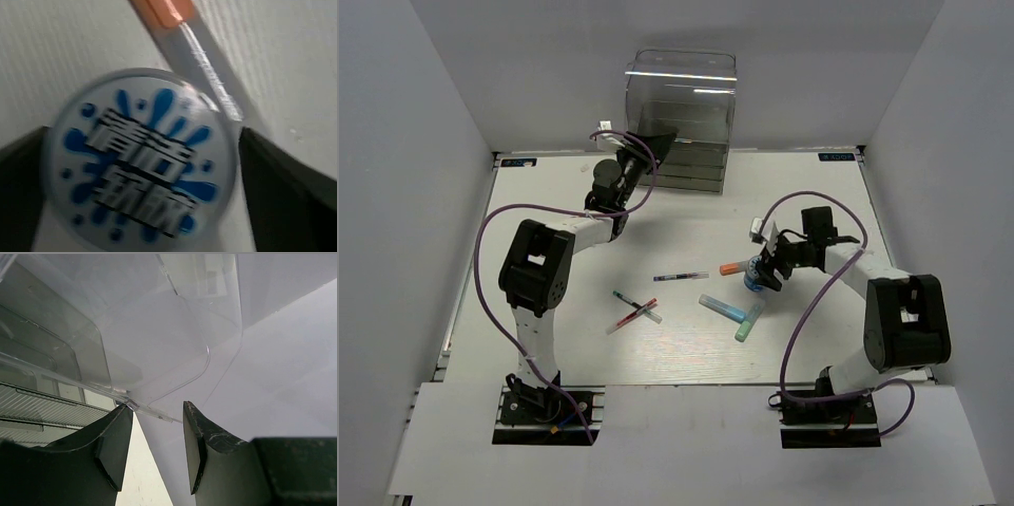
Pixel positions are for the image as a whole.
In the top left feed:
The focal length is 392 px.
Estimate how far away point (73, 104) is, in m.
0.12
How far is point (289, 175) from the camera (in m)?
0.10
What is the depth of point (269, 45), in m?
0.20
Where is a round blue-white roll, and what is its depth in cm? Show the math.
Location: (140, 162)
Endpoints: (62, 110), (217, 218)
Size in pixels = sqrt((217 - 62)^2 + (218 - 110)^2) = 189 px
Physical size: about 6.1 cm
Distance from the camera = focal length * physical size / size in pixels = 392 * 6.1 / 189 = 12.7 cm
